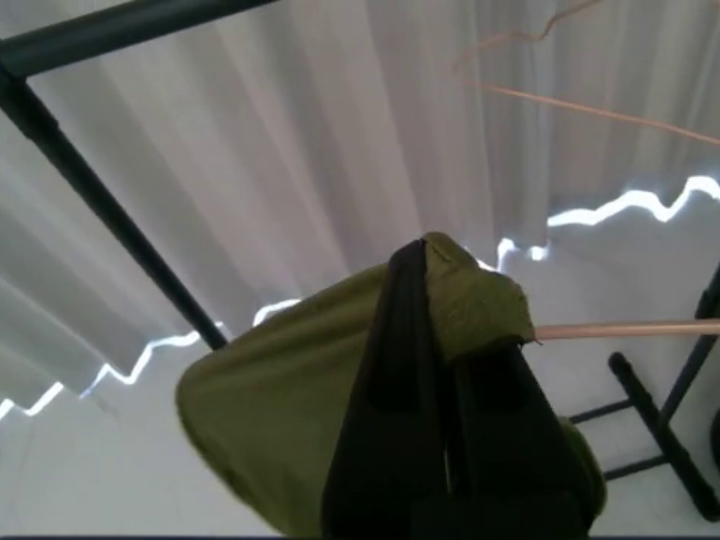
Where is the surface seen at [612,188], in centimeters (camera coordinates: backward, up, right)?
(-144.3, 25.1, 77.6)

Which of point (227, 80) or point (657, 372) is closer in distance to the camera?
point (227, 80)

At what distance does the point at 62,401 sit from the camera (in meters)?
1.571

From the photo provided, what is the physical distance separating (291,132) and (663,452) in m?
1.099

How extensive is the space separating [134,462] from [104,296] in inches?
18.66

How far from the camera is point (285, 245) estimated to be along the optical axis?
1384 mm

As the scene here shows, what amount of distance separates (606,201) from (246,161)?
1087 mm

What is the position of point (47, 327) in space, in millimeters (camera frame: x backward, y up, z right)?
(-1403, -162, -871)

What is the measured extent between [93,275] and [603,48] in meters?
1.418

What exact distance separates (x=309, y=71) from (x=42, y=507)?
1.354 metres

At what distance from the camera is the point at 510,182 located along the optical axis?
131.2 cm

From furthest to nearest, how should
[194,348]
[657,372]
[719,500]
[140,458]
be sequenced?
[194,348], [140,458], [657,372], [719,500]

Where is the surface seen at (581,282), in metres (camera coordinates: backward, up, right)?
(-1.385, -0.037, 0.650)

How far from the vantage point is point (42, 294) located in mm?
1321

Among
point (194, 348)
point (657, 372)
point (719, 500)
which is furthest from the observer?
point (194, 348)

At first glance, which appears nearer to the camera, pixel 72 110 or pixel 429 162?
pixel 72 110

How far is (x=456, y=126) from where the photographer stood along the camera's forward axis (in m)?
1.176

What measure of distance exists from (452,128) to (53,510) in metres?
1.463

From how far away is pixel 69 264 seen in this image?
51.76 inches

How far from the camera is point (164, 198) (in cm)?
120.2

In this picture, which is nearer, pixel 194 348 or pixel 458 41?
pixel 458 41

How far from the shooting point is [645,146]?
1.353 meters

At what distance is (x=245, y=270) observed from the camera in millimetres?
1439
